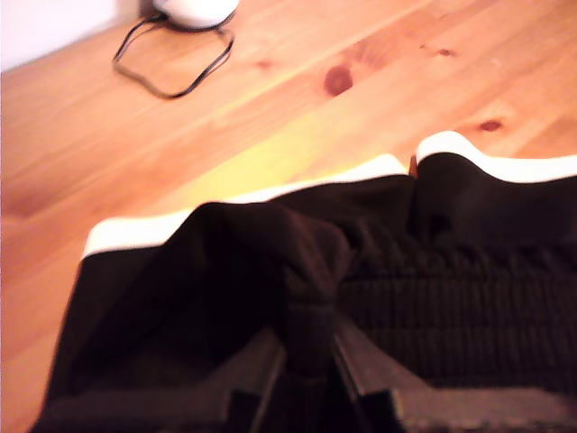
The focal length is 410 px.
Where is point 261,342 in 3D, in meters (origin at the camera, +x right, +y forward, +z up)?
(-0.009, 0.099, -0.029)

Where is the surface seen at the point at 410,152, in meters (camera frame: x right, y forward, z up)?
(0.091, 0.332, 0.059)

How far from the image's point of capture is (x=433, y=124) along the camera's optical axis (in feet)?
1.140

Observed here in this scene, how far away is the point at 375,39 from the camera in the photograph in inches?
16.50

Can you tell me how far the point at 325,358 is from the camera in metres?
0.101

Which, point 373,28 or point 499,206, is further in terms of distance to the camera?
point 373,28

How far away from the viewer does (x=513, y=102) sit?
14.15 inches

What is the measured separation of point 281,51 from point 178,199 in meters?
0.199

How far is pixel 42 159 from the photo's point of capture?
0.342 meters

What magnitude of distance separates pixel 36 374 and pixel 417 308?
225mm

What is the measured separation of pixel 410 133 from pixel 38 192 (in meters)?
0.304

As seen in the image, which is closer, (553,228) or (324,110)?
(553,228)

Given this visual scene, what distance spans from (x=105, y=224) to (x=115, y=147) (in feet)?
0.322

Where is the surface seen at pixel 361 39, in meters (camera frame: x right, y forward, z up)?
(0.064, 0.420, 0.191)

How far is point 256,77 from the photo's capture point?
0.393 m

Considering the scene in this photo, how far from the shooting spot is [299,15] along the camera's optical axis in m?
0.448

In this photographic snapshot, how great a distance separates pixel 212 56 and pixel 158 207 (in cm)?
18.9

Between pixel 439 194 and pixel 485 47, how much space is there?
0.767 feet

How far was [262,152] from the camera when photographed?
338 millimetres

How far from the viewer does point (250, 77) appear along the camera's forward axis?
1.290 feet

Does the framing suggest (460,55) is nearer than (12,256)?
No
